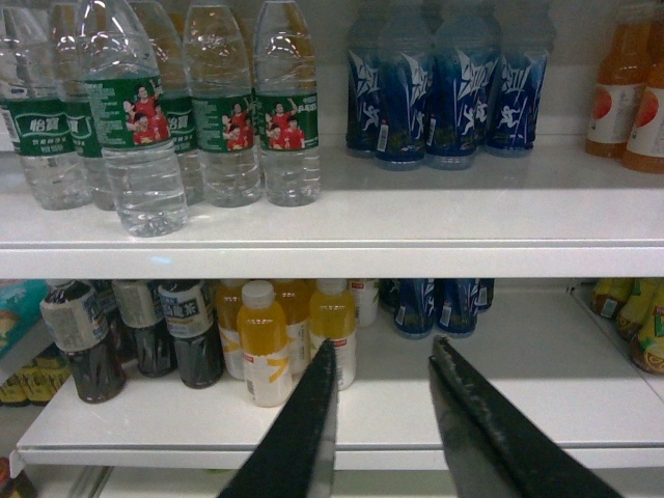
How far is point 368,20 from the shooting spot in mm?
545

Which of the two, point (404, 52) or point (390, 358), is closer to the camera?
point (404, 52)

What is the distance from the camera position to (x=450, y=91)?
52.6cm

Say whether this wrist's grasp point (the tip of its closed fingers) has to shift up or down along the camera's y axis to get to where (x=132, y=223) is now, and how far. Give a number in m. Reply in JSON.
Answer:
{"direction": "up", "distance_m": 0.058}

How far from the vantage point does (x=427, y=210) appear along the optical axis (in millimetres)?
456

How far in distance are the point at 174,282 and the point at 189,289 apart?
22mm

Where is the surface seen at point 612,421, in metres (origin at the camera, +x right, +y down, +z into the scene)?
(0.381, 0.223, 0.571)

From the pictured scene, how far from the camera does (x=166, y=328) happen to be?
2.031 ft

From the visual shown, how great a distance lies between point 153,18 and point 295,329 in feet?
1.320

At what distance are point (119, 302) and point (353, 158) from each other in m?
0.394

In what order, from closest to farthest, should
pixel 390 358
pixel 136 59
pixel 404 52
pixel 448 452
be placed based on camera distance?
pixel 448 452 → pixel 136 59 → pixel 404 52 → pixel 390 358

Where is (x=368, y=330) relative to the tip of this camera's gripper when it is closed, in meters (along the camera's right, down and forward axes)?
(0.046, 0.101, 0.638)

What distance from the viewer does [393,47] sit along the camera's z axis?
1.657 feet

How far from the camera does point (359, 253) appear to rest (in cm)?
38.7

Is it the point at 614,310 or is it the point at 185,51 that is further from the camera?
the point at 614,310

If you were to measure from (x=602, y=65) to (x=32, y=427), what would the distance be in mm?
935

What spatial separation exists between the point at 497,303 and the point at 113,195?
68.1cm

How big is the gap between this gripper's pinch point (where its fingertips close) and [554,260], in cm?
35.0

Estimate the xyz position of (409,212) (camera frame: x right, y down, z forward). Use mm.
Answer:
(78, -53, 451)

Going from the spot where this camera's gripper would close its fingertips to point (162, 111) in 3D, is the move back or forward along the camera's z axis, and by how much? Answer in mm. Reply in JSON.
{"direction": "forward", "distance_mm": 264}

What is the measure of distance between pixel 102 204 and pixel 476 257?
1.320 ft

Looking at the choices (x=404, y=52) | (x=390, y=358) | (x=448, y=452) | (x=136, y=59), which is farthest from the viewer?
(x=390, y=358)

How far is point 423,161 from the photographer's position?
58.7 centimetres

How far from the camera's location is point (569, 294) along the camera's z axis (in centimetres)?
83.0

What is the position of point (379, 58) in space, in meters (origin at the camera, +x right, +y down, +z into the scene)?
(0.053, -0.260, 0.529)

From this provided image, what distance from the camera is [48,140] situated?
0.429 meters

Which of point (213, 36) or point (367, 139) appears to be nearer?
point (213, 36)
